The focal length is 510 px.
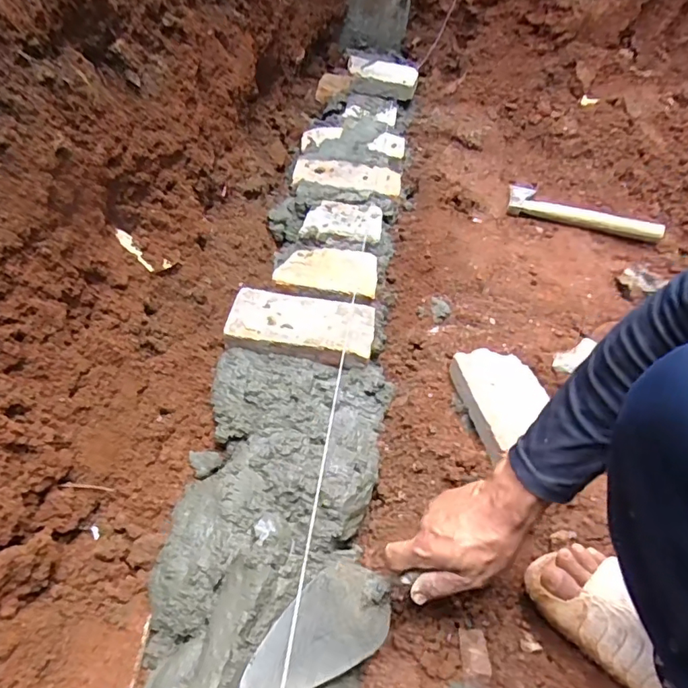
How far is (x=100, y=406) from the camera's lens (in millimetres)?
617

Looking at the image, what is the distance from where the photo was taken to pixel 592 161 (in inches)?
46.92

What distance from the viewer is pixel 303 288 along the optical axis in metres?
0.84

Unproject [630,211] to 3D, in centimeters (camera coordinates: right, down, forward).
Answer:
(64.8, -30.1, 116.0)

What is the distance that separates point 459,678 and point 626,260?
0.89 meters

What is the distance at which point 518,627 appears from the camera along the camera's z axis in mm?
572

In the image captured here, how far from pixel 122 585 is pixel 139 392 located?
8.96 inches

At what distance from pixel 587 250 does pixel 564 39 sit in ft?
1.87

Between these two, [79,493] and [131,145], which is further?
[131,145]

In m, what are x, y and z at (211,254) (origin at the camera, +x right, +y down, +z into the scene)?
(-0.215, -0.146, 0.833)

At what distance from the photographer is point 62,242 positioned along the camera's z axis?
22.91 inches

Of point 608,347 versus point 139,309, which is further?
point 139,309

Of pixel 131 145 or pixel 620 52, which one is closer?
pixel 131 145

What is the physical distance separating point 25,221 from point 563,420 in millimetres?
565

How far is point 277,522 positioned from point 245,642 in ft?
0.44

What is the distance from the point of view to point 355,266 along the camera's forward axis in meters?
0.88

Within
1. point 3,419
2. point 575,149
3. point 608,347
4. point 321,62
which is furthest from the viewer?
point 321,62

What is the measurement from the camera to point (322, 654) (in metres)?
0.51

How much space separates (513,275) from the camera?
983 millimetres

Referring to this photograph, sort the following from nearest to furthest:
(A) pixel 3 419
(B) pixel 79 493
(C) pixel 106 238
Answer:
(A) pixel 3 419 < (B) pixel 79 493 < (C) pixel 106 238

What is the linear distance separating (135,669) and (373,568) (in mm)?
282

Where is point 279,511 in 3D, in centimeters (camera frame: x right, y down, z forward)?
(-7.9, 20.4, 62.6)

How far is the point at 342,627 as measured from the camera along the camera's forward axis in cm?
51.8
